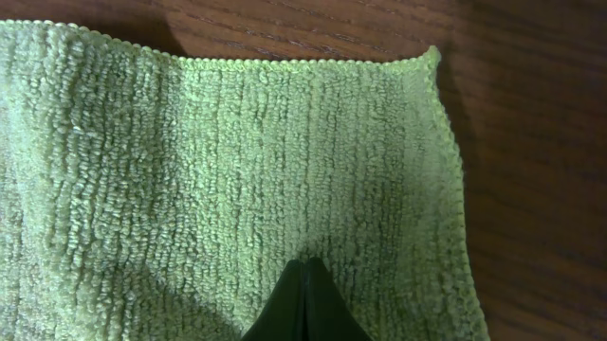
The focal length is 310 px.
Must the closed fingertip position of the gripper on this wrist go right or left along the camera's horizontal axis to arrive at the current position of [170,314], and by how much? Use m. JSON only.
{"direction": "left", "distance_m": 0.043}

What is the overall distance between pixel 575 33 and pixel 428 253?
0.077 m

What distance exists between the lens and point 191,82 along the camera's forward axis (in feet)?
0.328

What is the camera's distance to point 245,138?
0.099 meters

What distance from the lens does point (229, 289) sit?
10.0 centimetres

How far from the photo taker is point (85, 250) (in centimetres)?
10.0

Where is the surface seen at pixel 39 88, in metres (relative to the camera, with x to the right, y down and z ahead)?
(-0.083, -0.026, 0.097)

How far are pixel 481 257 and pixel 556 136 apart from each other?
4.2 cm

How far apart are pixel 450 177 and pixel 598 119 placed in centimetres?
4.5

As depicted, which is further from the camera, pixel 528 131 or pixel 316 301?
pixel 528 131

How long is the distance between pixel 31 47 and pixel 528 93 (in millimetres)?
153

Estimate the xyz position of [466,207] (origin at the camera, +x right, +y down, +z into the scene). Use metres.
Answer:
(0.050, 0.012, 0.092)

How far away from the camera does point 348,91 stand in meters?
0.095

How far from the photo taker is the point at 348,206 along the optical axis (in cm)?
9.6

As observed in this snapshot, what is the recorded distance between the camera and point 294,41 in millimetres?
99

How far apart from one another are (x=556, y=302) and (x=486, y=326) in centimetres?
2.2

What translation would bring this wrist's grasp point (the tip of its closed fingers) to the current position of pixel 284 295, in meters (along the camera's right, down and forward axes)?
(-0.004, -0.006, -0.025)

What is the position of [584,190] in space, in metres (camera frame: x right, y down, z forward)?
(0.082, 0.006, 0.088)

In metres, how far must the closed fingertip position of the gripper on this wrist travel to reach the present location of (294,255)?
0.008

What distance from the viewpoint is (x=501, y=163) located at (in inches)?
3.59

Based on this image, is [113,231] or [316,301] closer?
[316,301]

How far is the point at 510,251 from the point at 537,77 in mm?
52

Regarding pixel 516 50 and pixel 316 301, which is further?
pixel 516 50

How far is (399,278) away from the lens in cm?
9.5
